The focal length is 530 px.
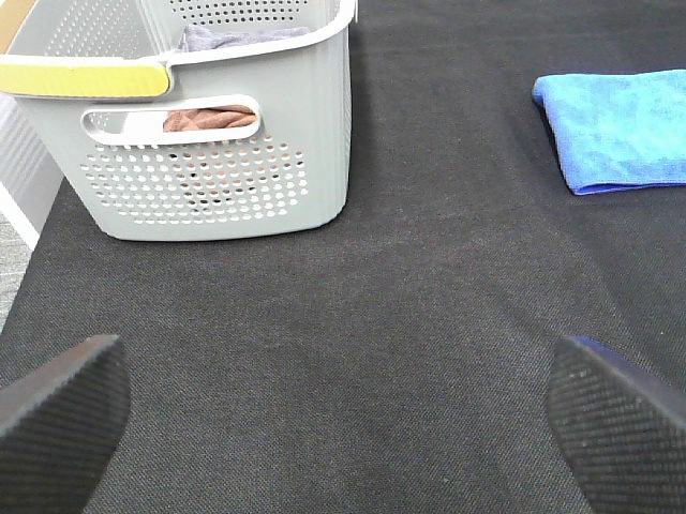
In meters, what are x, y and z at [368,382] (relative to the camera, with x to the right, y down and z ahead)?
(0.018, 0.100, 0.353)

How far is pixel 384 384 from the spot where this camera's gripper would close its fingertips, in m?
0.242

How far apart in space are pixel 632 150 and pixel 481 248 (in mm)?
165

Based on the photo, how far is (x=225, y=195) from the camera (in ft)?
1.327

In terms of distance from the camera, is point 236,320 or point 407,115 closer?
point 236,320

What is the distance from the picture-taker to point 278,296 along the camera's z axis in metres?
0.404

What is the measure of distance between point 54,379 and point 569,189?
44.3 cm

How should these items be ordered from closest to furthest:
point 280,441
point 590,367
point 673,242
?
point 590,367
point 280,441
point 673,242

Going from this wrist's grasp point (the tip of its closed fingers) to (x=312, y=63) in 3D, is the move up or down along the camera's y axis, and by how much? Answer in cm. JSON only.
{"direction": "up", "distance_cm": 13.6}

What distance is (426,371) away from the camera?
1.167 ft

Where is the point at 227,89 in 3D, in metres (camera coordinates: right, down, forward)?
(-0.071, -0.090, 0.330)

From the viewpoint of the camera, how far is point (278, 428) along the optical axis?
0.337 meters

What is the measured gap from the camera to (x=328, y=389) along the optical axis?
0.352m

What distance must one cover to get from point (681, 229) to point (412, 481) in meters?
0.290

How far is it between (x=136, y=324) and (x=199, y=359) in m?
0.061

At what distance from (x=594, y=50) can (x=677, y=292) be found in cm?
32.0

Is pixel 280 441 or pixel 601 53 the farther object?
pixel 601 53

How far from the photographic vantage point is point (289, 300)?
1.315ft

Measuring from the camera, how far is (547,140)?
0.497 meters

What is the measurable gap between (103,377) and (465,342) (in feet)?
0.975

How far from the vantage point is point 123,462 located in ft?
1.082

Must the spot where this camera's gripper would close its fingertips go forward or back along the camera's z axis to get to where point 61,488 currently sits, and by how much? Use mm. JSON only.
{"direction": "back", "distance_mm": 28}

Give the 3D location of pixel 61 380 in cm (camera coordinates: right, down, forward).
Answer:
(-4.8, 2.6, 9.3)

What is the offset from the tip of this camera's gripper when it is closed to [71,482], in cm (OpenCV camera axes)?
(-4.9, 1.3, -2.5)

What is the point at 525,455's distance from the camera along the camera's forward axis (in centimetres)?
31.7

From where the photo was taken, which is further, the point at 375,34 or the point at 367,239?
the point at 375,34

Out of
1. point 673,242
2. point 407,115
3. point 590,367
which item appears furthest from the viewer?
point 407,115
